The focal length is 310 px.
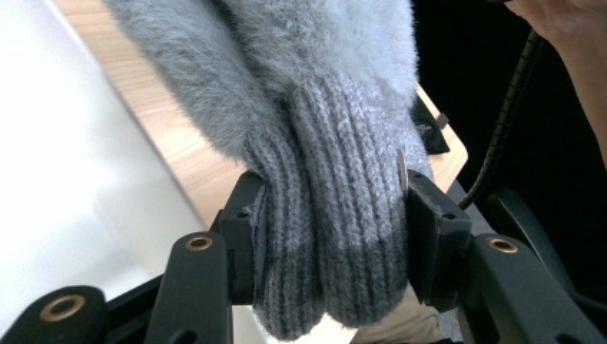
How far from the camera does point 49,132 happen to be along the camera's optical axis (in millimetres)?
213

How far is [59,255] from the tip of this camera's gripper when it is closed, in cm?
18.4

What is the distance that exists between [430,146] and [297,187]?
17.47 inches

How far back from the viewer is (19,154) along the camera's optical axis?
0.198 meters

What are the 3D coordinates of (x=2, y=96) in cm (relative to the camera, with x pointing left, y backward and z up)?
(19.9, -20.4, 5.0)

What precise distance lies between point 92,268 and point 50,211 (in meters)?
0.045

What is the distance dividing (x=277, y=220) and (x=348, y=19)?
0.060 m

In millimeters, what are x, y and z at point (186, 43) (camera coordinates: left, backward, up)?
(32, -85, 35)

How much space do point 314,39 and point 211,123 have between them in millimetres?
38

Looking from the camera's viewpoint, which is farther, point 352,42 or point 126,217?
point 126,217

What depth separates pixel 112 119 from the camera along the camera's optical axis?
0.789 ft

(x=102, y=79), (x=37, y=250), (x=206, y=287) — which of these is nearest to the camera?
(x=206, y=287)

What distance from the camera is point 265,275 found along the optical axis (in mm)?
84

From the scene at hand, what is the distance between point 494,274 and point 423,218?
2.2 cm

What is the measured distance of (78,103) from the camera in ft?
0.758

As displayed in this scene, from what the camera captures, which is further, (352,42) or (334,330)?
(334,330)

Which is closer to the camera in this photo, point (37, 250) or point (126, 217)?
point (37, 250)

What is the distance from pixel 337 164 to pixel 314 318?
0.045 m

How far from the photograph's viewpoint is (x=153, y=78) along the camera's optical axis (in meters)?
0.276

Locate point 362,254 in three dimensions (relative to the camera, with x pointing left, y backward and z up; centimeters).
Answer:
(-1.5, -8.0, -2.1)

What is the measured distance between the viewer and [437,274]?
0.075m

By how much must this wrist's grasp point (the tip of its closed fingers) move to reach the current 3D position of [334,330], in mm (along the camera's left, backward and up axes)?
(-17, -160, -132)

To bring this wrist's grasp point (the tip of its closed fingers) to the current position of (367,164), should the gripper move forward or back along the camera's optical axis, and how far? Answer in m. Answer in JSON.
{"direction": "back", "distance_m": 0.031}

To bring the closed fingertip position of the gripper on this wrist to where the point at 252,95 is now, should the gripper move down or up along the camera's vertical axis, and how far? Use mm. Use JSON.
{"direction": "up", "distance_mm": 30}

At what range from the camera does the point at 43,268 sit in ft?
0.605

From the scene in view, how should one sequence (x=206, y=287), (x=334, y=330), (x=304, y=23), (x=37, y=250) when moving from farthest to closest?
(x=334, y=330)
(x=37, y=250)
(x=304, y=23)
(x=206, y=287)

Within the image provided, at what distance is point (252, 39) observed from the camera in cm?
8.8
